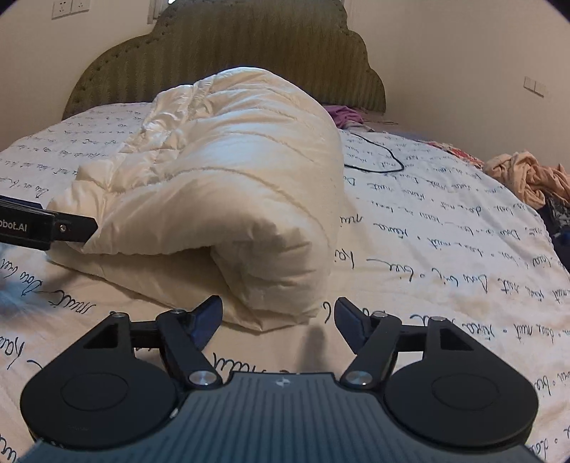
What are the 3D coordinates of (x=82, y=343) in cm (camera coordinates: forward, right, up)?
(6.1, -6.2, -3.3)

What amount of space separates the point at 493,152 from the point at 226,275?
1.981m

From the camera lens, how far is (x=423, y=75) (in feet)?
5.050

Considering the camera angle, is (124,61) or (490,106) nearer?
(124,61)

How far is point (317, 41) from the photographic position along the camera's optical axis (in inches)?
47.58

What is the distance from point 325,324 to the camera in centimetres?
18.0

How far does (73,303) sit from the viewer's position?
15.0 centimetres

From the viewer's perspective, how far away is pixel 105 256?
16.5 centimetres

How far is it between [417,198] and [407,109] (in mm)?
1862

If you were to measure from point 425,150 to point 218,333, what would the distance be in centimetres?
65.2

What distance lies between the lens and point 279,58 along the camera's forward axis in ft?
3.802

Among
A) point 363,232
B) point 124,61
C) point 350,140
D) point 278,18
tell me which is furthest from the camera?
point 278,18

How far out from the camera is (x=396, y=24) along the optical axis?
1.447 meters

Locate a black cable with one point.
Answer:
[381, 171]

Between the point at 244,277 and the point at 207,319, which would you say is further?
the point at 244,277

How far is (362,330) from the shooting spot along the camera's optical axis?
95 millimetres

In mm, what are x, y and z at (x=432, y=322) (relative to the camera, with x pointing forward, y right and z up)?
(82, 55, -31)

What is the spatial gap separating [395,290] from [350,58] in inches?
68.94
